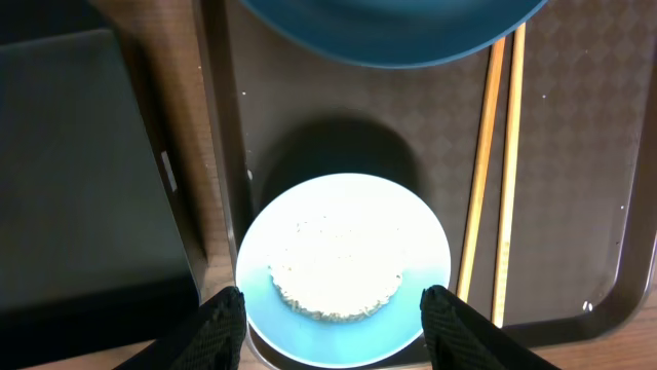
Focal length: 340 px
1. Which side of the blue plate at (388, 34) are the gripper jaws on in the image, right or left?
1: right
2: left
2
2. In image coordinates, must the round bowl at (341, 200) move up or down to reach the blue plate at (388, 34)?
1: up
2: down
1
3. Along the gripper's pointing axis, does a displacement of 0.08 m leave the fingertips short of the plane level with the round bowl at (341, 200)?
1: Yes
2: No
1
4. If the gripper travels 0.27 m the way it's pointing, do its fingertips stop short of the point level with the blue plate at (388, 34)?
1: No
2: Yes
1
